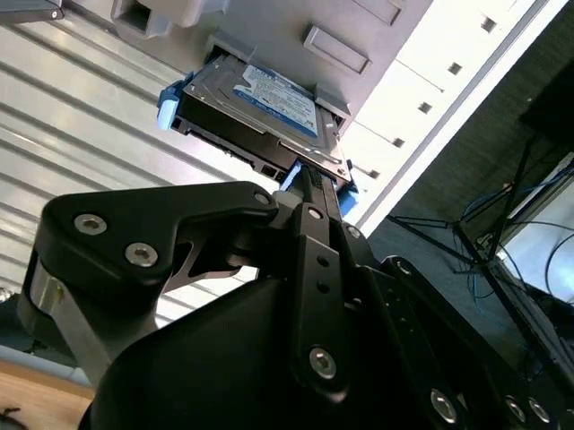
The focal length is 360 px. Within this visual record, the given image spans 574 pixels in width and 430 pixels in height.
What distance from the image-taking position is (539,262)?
49.89 inches

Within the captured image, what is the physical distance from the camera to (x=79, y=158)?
364 millimetres

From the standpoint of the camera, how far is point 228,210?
101 mm

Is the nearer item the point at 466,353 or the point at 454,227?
the point at 466,353

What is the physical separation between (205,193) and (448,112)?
299mm

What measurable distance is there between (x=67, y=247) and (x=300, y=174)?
105mm

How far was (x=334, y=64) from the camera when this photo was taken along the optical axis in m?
0.29

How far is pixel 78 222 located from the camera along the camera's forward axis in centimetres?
7.4

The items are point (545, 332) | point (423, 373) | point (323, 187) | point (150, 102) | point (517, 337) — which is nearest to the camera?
point (423, 373)

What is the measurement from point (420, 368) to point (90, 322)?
0.07 m

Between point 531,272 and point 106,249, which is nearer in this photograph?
point 106,249

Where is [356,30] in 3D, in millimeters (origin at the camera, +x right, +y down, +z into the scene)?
(57, -148, 286)

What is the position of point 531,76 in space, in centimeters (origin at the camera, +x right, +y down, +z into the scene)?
(74.1, -41.2, 105.9)

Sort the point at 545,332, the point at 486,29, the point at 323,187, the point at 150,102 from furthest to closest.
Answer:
the point at 545,332
the point at 150,102
the point at 486,29
the point at 323,187

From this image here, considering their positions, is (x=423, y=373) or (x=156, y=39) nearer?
(x=423, y=373)

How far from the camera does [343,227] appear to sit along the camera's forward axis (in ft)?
0.40

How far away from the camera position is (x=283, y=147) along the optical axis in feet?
0.62

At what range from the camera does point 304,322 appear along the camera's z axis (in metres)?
0.07

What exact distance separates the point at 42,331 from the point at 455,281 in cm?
163.1

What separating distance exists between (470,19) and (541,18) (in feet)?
0.18

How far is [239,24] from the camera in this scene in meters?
0.29

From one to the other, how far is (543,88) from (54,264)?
1.36m

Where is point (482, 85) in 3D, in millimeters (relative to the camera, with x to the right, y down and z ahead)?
(175, -114, 314)
